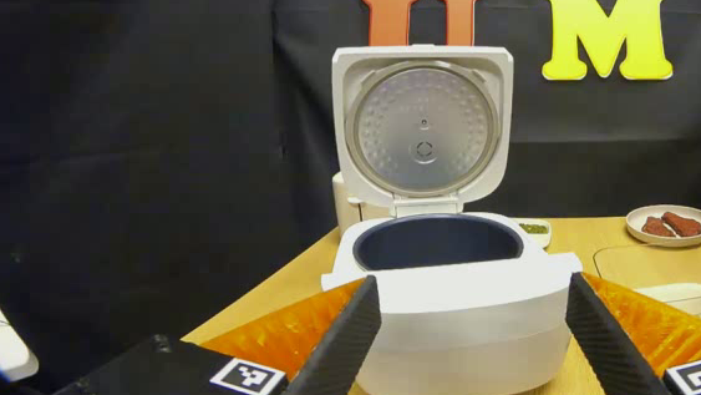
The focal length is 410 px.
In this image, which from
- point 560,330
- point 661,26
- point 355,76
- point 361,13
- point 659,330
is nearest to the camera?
point 659,330

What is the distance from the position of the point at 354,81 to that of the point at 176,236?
63.8 cm

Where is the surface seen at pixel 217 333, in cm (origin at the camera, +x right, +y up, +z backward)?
(-18.3, -20.1, -46.7)

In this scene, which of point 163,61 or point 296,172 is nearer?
point 163,61

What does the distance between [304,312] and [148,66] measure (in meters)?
0.802

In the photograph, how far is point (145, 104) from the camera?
2.454 feet

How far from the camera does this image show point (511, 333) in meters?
0.276

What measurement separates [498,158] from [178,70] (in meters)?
0.697

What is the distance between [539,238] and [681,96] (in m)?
0.537

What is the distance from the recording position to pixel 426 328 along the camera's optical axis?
279mm

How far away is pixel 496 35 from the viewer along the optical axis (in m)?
0.789

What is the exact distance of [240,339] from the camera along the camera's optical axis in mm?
114

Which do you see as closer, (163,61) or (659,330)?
(659,330)

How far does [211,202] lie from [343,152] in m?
0.535

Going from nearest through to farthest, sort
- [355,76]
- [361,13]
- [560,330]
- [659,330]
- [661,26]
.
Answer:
[659,330]
[560,330]
[355,76]
[661,26]
[361,13]

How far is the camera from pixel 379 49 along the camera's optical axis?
42.7 cm

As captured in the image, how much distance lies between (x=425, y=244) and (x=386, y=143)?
6.05 inches

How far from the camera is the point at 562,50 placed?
2.434 feet

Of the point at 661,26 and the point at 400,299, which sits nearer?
the point at 400,299

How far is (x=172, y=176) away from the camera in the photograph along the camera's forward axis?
83.0cm

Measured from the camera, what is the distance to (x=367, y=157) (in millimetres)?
498

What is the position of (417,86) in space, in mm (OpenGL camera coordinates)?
(77, 148, -447)

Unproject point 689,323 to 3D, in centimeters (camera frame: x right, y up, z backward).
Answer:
(9.2, -5.1, -8.2)
